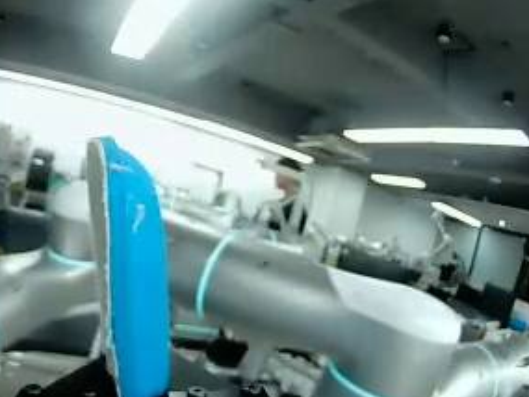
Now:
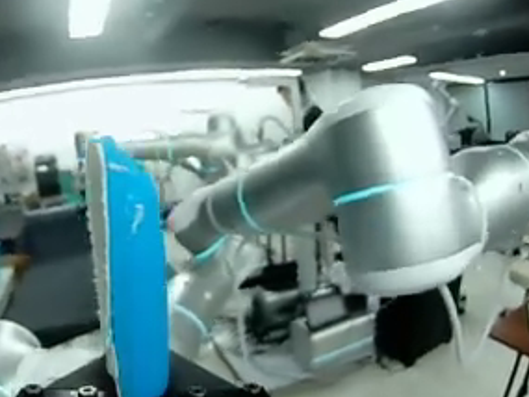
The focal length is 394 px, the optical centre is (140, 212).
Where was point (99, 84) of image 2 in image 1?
[120, 103]
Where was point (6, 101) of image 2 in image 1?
[29, 85]
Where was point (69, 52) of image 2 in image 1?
[105, 63]
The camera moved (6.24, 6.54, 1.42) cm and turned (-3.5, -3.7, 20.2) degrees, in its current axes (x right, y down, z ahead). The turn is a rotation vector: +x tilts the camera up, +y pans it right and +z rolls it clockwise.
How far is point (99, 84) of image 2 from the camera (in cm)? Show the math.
Same point in image 1: (120, 103)
Lens distortion: too large to triangulate
Depth ≈ 502.6 cm
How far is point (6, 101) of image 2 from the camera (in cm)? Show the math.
Same point in image 1: (29, 85)
Lens distortion: too large to triangulate
Depth ≈ 493.9 cm
